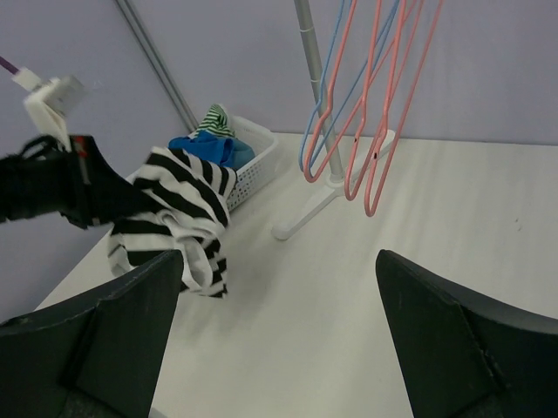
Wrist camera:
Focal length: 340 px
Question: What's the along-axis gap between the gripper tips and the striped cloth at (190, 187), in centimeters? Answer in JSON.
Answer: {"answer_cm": 22}

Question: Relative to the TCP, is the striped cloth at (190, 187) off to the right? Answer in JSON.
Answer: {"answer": false}

